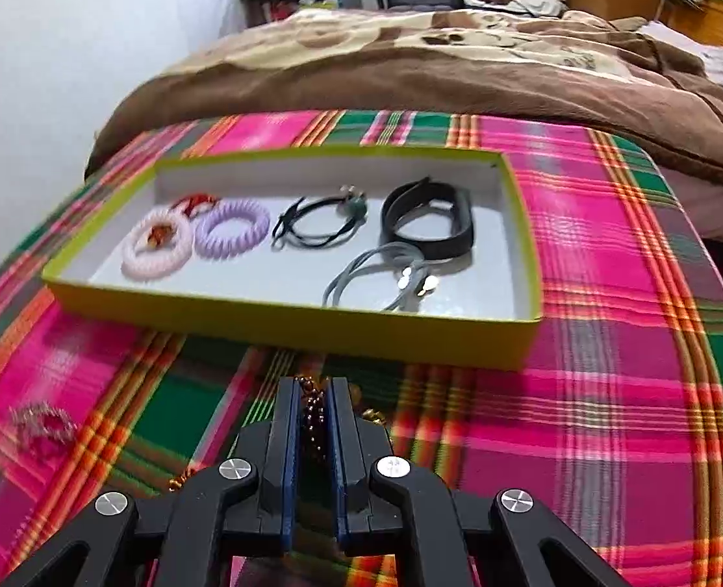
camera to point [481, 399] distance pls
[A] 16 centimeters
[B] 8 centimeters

[A]

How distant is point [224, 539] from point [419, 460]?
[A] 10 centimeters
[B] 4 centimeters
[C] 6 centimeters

[A]

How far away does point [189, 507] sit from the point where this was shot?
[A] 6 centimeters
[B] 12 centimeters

[A]

